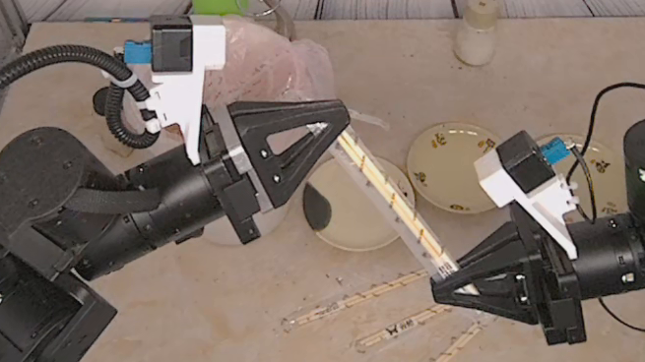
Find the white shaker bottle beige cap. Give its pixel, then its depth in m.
(476, 41), 1.166 m
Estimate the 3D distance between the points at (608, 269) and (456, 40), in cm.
67.9
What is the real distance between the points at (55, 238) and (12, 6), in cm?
90.2
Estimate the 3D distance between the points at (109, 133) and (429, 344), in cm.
55.1
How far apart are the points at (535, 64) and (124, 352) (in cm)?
73.7
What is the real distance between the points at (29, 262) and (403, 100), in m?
0.783
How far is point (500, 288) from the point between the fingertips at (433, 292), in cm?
5.5
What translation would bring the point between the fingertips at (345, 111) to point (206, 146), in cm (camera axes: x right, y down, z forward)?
-8.8, 2.0, -4.8
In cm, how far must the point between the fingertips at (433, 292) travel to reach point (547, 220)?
10.9
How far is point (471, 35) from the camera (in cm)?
113.8
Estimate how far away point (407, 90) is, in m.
1.162
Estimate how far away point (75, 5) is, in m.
1.249
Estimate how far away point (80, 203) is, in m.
0.415
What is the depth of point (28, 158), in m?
0.423
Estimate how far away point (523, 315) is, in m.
0.554
